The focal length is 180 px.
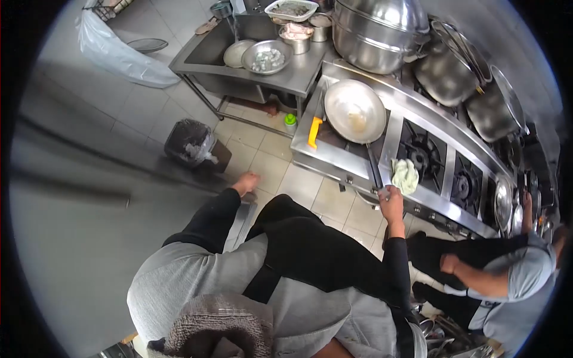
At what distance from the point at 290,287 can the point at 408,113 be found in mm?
937

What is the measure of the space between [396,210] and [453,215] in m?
0.58

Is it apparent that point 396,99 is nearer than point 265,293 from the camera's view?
No

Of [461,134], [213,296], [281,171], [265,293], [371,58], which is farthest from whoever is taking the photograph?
[281,171]

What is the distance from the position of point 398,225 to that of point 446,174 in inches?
21.51

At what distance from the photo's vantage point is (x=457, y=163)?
69.0cm

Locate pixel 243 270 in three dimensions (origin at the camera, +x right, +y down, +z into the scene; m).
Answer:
(-0.054, 0.096, 0.180)

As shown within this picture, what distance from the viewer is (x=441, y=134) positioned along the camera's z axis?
0.71m

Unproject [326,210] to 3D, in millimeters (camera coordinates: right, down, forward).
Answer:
(273, 225, 1452)

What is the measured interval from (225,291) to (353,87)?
80.5 cm

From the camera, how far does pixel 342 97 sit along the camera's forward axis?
2.263 feet

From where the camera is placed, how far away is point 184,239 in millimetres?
221

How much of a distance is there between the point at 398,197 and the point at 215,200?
538mm

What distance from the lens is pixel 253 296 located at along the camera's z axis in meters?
0.15

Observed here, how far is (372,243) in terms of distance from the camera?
1.34 m

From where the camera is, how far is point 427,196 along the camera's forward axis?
0.70m

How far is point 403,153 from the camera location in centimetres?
72.5

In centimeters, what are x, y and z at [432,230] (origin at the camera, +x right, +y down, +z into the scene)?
(127.6, 44.0, 126.4)

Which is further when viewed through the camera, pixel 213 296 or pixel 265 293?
pixel 265 293

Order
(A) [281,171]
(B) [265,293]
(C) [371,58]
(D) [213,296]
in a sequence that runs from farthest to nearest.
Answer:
1. (A) [281,171]
2. (C) [371,58]
3. (B) [265,293]
4. (D) [213,296]

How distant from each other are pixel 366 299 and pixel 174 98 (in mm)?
1353

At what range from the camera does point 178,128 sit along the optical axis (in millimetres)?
1112
